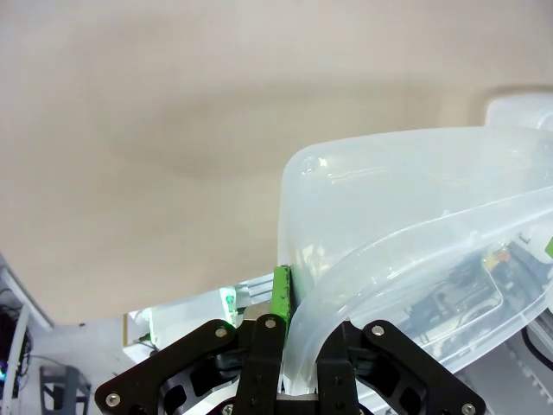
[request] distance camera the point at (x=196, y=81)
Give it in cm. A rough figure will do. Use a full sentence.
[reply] From where the picture was taken, the point at (x=196, y=81) is about 25 cm away.
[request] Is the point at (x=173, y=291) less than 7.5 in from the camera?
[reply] No.
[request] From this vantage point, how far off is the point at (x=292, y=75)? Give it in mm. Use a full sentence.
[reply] From the lens, the point at (x=292, y=75) is about 273 mm away.
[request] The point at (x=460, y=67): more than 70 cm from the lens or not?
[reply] No.
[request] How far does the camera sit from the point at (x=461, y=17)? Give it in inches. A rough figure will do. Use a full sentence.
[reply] From where the picture was taken, the point at (x=461, y=17) is about 11 in away.
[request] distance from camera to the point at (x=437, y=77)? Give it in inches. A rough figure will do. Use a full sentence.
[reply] In camera coordinates, the point at (x=437, y=77) has a depth of 12 in.
